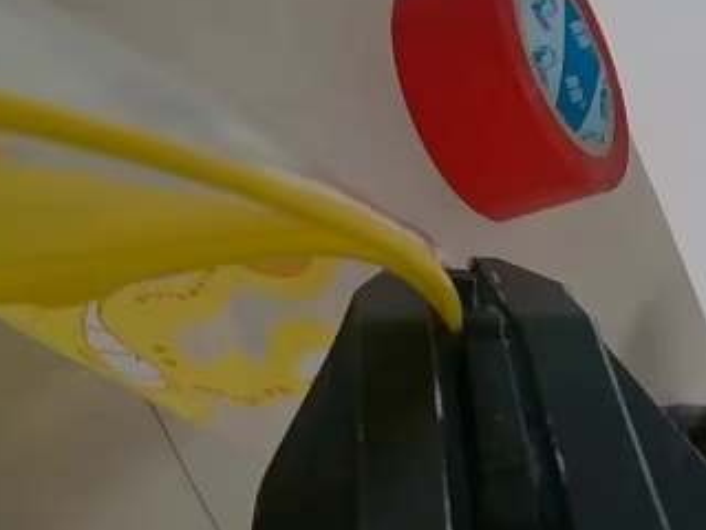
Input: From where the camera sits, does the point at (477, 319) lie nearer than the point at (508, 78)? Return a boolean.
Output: True
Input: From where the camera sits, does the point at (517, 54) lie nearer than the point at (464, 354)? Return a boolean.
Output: False
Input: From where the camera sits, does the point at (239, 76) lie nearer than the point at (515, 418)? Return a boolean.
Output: False
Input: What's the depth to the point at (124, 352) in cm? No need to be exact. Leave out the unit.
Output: 17
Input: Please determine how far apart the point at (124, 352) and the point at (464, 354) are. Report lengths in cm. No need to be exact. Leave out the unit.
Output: 11
